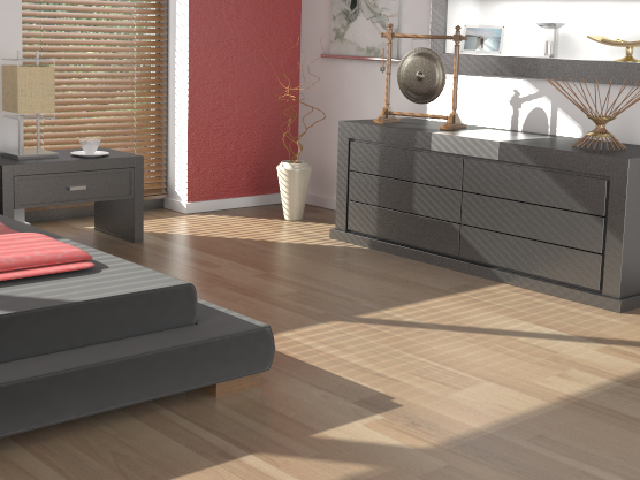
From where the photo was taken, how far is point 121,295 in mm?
2882

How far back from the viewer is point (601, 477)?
8.19 feet

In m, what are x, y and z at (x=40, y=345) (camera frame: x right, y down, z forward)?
(-0.73, 0.28, 2.74)

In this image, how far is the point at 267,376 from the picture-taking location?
3.17 meters

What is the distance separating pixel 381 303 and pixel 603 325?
856 mm

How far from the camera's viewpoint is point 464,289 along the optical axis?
14.0ft

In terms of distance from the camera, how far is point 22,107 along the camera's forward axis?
4687mm

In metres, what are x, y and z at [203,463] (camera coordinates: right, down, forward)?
(-0.28, 0.54, 2.55)

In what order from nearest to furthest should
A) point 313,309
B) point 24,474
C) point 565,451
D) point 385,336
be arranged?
point 24,474 < point 565,451 < point 385,336 < point 313,309

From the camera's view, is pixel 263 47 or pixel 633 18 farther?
pixel 263 47

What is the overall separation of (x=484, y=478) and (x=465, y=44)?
3208mm

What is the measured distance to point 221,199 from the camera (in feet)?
19.6

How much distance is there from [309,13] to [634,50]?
83.7 inches

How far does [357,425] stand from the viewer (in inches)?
110

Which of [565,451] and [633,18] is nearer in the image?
[565,451]

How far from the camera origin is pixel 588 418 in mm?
2872

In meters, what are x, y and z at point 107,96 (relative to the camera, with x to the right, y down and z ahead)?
(-1.15, -0.78, 5.58)

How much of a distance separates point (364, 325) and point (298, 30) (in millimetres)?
2885

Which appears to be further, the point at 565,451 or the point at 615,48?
the point at 615,48

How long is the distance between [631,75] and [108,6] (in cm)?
283

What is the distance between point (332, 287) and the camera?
427 cm

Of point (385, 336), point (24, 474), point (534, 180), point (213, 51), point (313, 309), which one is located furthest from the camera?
point (213, 51)

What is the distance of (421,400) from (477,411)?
172mm
